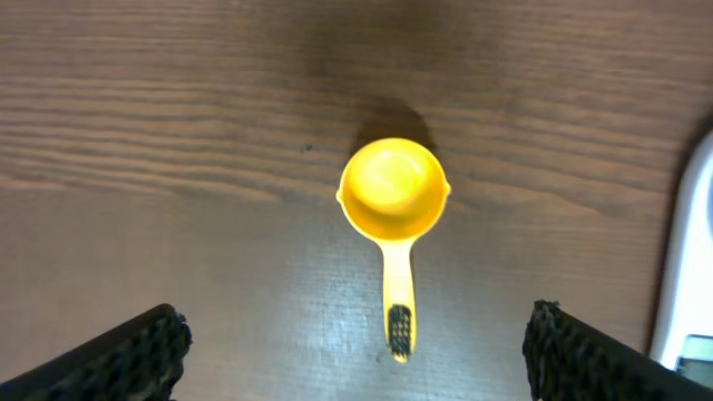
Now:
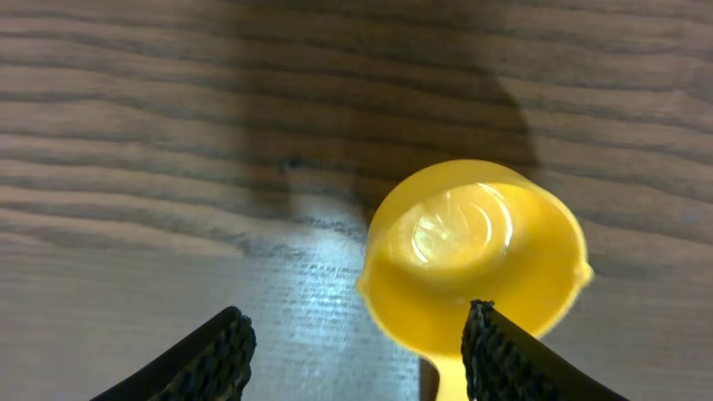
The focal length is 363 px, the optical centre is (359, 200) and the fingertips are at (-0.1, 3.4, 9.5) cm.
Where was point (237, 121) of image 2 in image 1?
[283, 128]
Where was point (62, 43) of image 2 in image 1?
[202, 93]
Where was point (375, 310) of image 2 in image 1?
[347, 212]
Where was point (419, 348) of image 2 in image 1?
[371, 235]
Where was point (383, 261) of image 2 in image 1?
[353, 196]
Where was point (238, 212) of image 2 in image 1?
[280, 175]
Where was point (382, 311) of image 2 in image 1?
[352, 215]
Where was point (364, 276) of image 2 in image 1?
[342, 192]
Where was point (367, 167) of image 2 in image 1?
[347, 149]
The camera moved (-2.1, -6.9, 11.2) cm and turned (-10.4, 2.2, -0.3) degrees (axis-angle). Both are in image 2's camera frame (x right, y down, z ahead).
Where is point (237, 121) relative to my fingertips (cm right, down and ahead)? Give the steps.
In image 1: (283, 128)
Lens distortion: small
Corrected for the turn = (283, 128) rotated by (10.4, -2.2, 0.3) degrees = (264, 55)
Disparity in y = 55 − 121 = -66 px
Pixels from centre = 55 − 200 = -145 px
Depth = (focal length × move down − pixels from centre × move ahead) ÷ disparity = (363 × (-6.9) − (-145) × 11.2) ÷ (-66) = (-2504.7 − (-1624)) ÷ (-66) = -880.7 ÷ (-66) = 13.3 cm
Right of the camera = (x − centre x) × depth ÷ focal length = (237 − 359) × 13.3 ÷ 363 = -4.5 cm
Down from the camera = (y − centre y) × depth ÷ focal length = (121 − 200) × 13.3 ÷ 363 = -2.9 cm
Offset = (right, down, depth) − fingertips = (-4.5, -2.9, 13.3) − (-0.1, 3.4, 9.5) = (-4.4, -6.3, 3.8) cm
Would the fingertips close on that exact spot? no
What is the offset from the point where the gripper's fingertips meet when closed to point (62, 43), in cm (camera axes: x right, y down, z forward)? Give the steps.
In image 1: (202, 93)
Lens distortion: small
Corrected for the turn = (202, 93) rotated by (10.4, -2.2, 0.3) degrees = (173, 13)
Disparity in x = 173 − 62 = 111 px
Pixels from centre = 173 − 359 = -186 px
Depth = (focal length × move right − pixels from centre × move ahead) ÷ disparity = (363 × (-2.1) − (-186) × 11.2) ÷ 111 = (-762.3 − (-2083.2)) ÷ 111 = 1320.9 ÷ 111 = 11.9 cm
Right of the camera ≈ -9.9 cm
Down from the camera ≈ -5.2 cm
Offset = (right, down, depth) − fingertips = (-9.9, -5.2, 11.9) − (-0.1, 3.4, 9.5) = (-9.8, -8.6, 2.4) cm
Would the fingertips close on that exact spot? no
